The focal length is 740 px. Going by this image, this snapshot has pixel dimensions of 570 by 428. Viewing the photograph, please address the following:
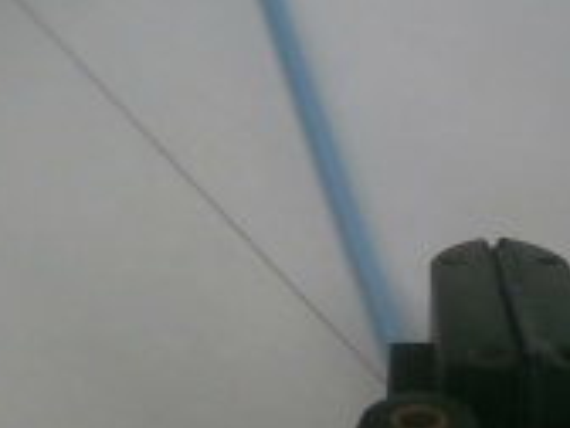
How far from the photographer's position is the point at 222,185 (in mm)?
164

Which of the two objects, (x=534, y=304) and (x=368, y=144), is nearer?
(x=534, y=304)

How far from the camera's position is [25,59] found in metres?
0.197

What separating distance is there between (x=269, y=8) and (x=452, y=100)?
52mm

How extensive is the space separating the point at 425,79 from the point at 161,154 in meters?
0.061

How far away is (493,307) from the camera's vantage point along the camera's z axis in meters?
0.084

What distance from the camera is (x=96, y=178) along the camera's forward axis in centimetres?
17.5

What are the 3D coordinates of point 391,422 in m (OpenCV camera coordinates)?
(0.010, 0.020, 0.069)

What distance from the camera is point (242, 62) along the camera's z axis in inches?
6.95

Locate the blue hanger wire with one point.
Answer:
(290, 49)

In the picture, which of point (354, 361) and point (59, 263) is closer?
point (354, 361)

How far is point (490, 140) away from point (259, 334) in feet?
0.199

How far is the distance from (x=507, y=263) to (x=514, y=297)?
0.010m

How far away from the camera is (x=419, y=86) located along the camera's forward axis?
159mm

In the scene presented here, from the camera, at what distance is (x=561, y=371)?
7.0 centimetres

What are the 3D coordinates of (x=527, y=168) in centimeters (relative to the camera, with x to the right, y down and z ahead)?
(4.9, -0.9, 14.3)

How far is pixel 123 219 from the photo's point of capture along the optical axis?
6.65 inches

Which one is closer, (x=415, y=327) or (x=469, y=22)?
(x=415, y=327)
